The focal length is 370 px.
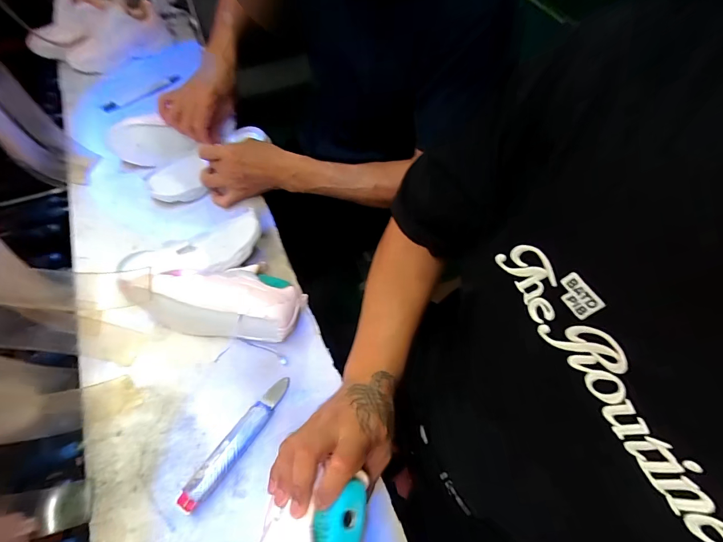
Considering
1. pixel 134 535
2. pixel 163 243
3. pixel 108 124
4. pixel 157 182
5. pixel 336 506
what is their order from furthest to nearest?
pixel 108 124 → pixel 157 182 → pixel 163 243 → pixel 134 535 → pixel 336 506

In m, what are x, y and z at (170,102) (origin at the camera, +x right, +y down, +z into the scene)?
(-0.309, -0.272, 0.592)

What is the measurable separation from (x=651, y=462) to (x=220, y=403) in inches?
16.71

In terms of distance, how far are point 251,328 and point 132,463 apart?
0.195 meters

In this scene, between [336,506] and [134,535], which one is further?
[134,535]

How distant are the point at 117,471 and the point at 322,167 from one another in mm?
470

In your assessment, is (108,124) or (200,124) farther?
(108,124)

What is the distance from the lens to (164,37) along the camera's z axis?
0.774 meters

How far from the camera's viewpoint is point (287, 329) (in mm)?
460

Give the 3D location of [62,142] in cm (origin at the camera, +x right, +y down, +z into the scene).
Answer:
(-50.7, -21.8, 62.0)

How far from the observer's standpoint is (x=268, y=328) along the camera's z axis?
45.8 centimetres

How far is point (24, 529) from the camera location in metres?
0.382

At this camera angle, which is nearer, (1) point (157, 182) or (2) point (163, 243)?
(2) point (163, 243)

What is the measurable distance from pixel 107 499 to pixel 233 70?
24.76 inches

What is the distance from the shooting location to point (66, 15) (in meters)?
0.746

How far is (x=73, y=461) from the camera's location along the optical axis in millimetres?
460

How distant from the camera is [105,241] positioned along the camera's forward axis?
56.9 cm

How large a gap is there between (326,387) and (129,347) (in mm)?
262

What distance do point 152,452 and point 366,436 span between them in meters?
0.258

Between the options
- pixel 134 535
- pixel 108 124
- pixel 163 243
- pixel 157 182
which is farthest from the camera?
pixel 108 124

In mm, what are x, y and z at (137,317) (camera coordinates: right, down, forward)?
(-284, 60, 465)

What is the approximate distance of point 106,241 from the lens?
56.9 cm

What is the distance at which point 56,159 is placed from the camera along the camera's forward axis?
2.013 ft
